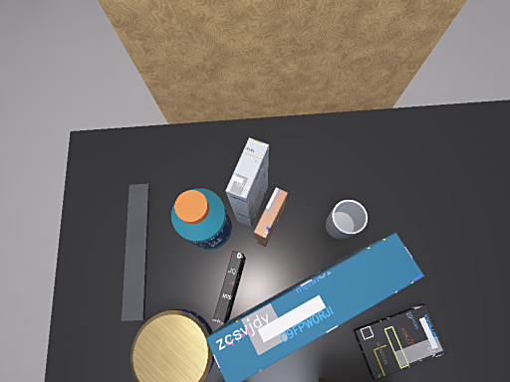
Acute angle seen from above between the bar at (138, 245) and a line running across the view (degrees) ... 87
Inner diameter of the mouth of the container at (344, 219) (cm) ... 3
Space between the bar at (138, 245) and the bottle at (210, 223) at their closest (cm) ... 5
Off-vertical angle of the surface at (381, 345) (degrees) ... 90
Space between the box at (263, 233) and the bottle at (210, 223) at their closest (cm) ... 3
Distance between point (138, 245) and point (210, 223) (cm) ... 13
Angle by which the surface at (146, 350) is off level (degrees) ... 0
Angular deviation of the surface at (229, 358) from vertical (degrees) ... 90
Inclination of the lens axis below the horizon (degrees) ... 73
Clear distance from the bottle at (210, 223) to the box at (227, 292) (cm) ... 2
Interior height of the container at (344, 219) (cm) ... 5
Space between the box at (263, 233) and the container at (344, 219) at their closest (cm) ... 5
